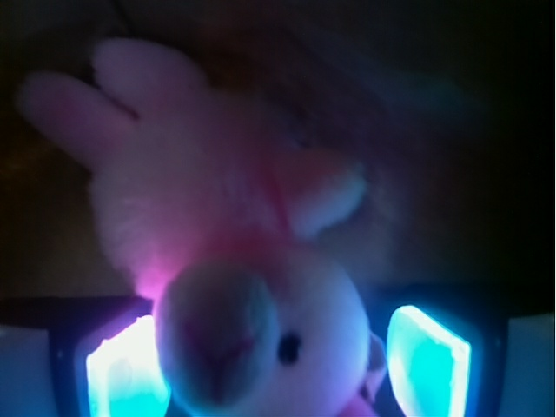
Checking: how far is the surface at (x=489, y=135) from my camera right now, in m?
Depth: 0.087 m.
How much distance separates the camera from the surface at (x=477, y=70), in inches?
Roughly 3.4 in from the viewpoint.
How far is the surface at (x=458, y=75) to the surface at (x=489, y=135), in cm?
The distance is about 2.2 cm.
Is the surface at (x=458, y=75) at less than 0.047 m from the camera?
no
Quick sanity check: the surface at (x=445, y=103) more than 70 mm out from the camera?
yes
